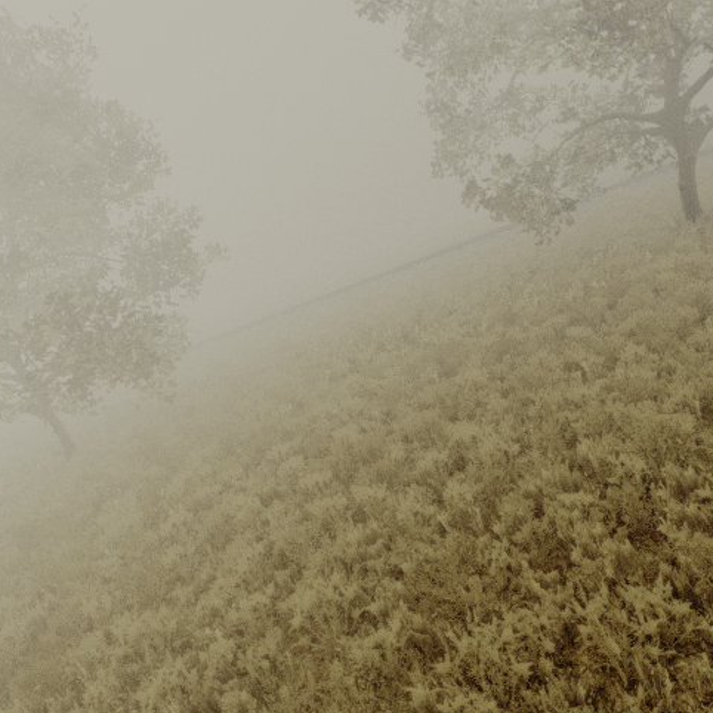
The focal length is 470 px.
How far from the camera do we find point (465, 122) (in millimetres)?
15581

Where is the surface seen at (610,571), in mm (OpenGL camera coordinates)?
(2246, -1898, -4399)

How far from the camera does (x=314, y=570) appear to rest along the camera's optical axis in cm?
552

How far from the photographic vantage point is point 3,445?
26255 mm

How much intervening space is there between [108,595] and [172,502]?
2.21m

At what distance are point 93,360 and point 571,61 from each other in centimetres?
1524

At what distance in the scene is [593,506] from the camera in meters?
5.41

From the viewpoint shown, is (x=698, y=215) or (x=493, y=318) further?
(x=698, y=215)

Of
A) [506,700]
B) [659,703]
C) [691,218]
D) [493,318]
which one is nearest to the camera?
[659,703]

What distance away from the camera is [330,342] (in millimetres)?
17041

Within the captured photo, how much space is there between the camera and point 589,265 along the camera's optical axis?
46.1 ft

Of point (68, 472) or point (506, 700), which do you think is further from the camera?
point (68, 472)

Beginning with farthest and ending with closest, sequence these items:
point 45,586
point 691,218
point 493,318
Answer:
point 691,218 > point 493,318 > point 45,586

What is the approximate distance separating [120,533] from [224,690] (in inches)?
194

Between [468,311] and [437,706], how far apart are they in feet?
40.8

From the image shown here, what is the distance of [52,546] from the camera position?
32.5 feet

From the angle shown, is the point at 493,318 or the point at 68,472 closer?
the point at 493,318

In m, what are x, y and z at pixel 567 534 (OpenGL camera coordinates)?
(2.12, -1.79, -4.97)

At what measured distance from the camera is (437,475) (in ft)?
23.2

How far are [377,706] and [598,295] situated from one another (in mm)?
9011

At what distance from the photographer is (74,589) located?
742 cm

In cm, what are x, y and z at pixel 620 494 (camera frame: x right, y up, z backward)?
(282, -146, -525)
